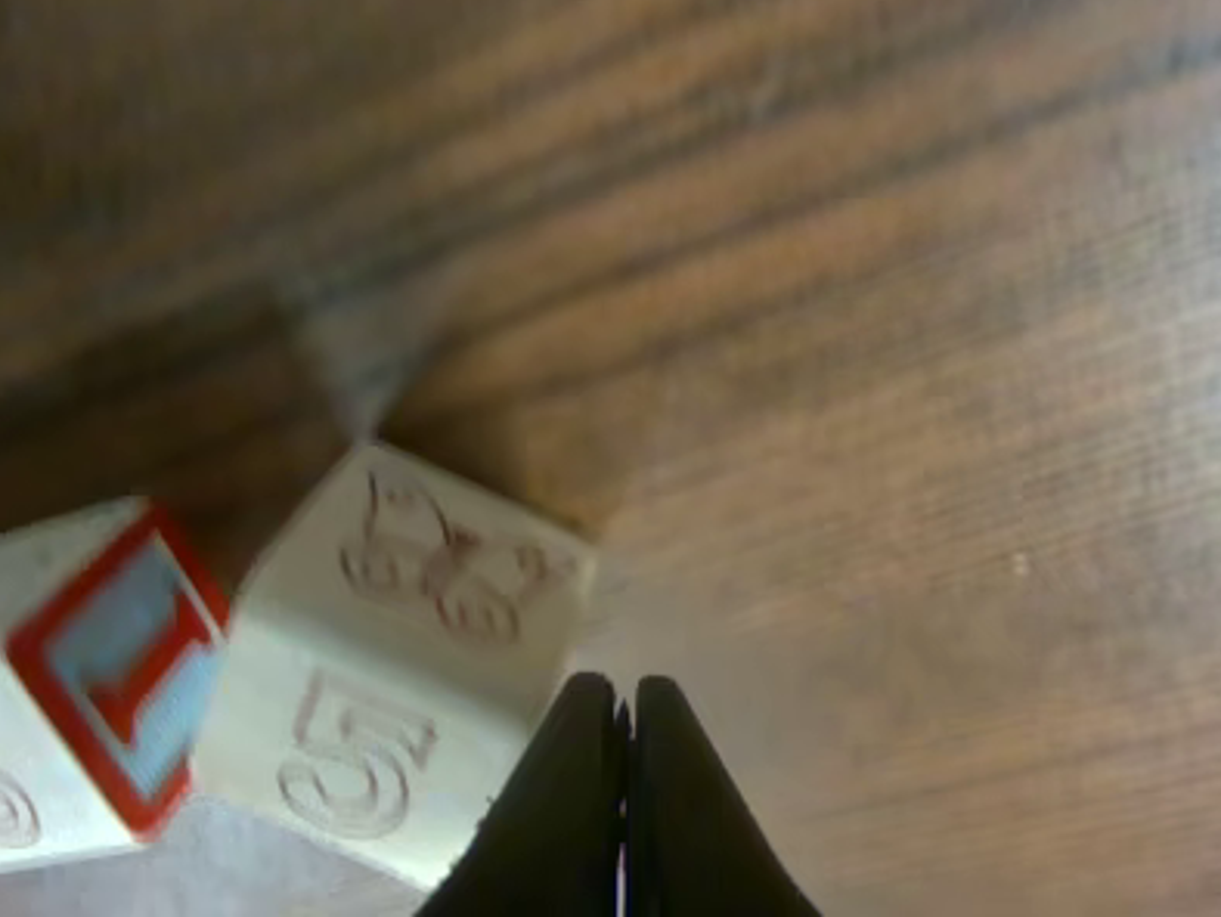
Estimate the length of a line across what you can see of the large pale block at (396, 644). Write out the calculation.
True size: about 3.9 cm
Endpoints: (313, 834), (467, 485)
Size in pixels = sqrt((467 - 313)^2 + (834 - 485)^2) = 381 px
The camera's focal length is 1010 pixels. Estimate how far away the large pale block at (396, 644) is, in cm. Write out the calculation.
Depth = focal length * true size / size in pixels = 1010 * 3.9 / 381 = 10.3 cm
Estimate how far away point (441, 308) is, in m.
0.110
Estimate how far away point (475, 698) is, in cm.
9.6
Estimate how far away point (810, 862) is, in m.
0.134
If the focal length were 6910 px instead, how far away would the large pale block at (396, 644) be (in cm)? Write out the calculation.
Depth = focal length * true size / size in pixels = 6910 * 3.9 / 381 = 70.7 cm
